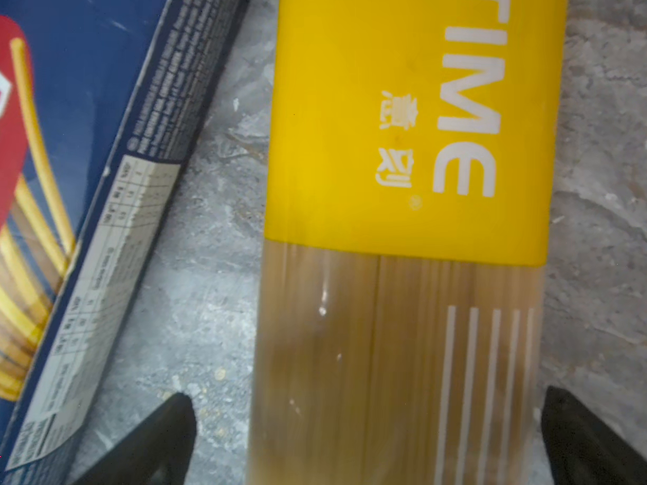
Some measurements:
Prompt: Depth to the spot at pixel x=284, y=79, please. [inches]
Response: approx. 3.6 inches

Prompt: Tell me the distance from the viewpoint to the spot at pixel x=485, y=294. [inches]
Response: approx. 3.2 inches

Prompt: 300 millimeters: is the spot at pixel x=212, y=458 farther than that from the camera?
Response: no

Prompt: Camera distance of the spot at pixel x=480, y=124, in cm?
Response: approx. 7.8 centimeters

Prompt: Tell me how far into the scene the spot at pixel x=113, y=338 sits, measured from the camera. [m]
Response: approx. 0.137 meters

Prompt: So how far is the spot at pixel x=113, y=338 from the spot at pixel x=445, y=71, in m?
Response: approx. 0.135 meters

